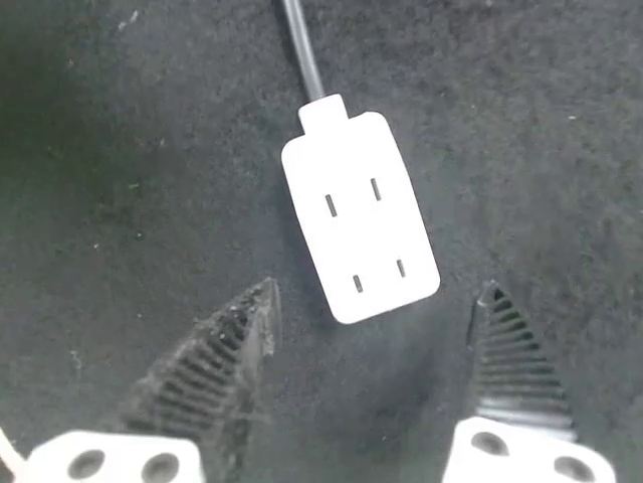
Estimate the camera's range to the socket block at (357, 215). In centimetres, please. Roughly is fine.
about 12 cm

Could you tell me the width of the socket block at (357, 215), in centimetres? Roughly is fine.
about 3 cm

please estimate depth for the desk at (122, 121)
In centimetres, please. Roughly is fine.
about 13 cm

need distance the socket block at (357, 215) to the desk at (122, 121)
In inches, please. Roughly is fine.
about 3 in

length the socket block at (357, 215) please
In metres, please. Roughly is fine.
about 0.06 m

